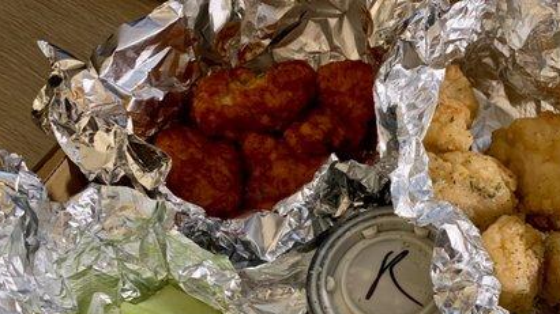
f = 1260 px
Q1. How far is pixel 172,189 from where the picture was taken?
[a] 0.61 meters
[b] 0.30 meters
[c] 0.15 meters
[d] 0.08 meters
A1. [a] 0.61 meters

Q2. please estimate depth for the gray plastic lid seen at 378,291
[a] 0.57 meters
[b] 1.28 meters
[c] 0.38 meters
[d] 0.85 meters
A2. [a] 0.57 meters

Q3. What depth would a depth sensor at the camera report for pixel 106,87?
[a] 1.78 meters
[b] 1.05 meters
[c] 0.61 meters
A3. [c] 0.61 meters

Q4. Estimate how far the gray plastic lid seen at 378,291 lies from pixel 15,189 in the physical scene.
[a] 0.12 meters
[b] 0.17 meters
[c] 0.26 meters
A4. [b] 0.17 meters

